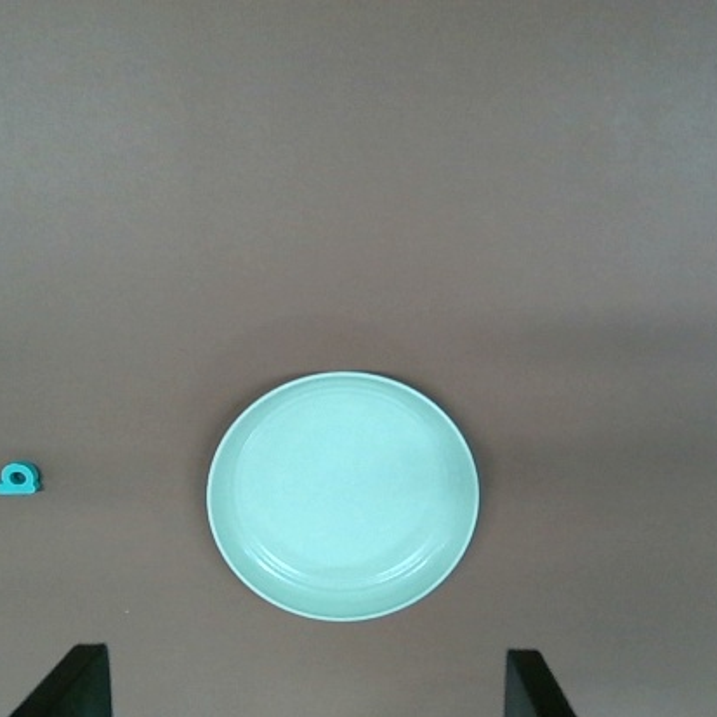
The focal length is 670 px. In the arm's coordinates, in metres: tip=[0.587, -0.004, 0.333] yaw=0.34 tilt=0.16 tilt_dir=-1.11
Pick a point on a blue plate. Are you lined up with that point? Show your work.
Blue plate: pixel (344, 476)
Going straight down, the gripper lands at: (328, 379)
Offset right in the picture ≈ 0.010 m
Offset up in the picture ≈ -0.078 m
Picture right, in the arm's axes = (cos(yaw), sin(yaw)) = (cos(0.34), sin(0.34)) = (0.943, 0.333)
Picture up, in the arm's axes = (-sin(yaw), cos(yaw)) = (-0.333, 0.943)
Move = offset right · picture right + offset up · picture up = 0.010 · (0.943, 0.333) + (-0.078) · (-0.333, 0.943) = (0.035, -0.070) m
Target = tip + move = (0.587, -0.004) + (0.035, -0.070) = (0.622, -0.074) m
Distance to move = √(0.035² + (-0.070)²) = 0.078 m
Lined up (within 0.02 m)? 0.078 ≥ 0.02, so no
